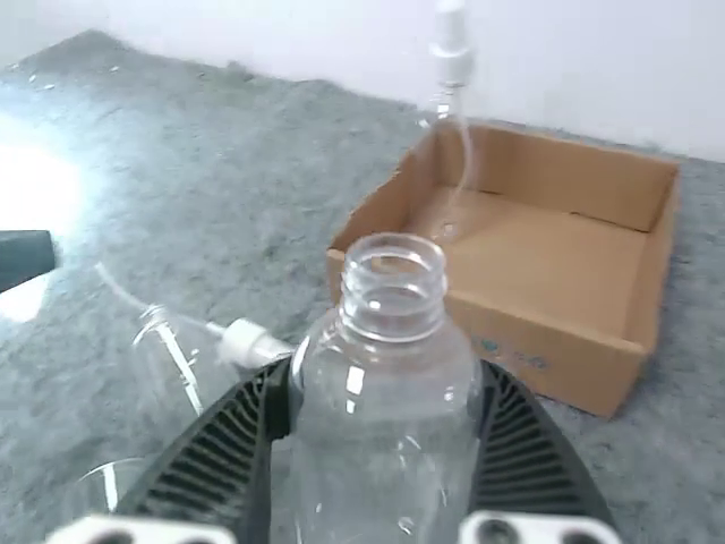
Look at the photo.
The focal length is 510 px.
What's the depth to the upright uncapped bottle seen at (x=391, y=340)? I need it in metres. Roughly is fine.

The upright uncapped bottle seen at (x=391, y=340) sits about 0.12 m away.

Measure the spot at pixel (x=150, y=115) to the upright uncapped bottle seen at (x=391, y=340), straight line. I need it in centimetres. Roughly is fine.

That's roughly 52 cm.

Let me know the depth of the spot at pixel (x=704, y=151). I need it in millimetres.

Roughly 449 mm.

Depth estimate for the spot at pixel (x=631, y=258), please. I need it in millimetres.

That's 365 mm.

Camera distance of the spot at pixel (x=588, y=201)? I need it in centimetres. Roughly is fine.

Its depth is about 39 cm.

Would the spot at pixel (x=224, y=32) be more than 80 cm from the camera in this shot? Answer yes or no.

no

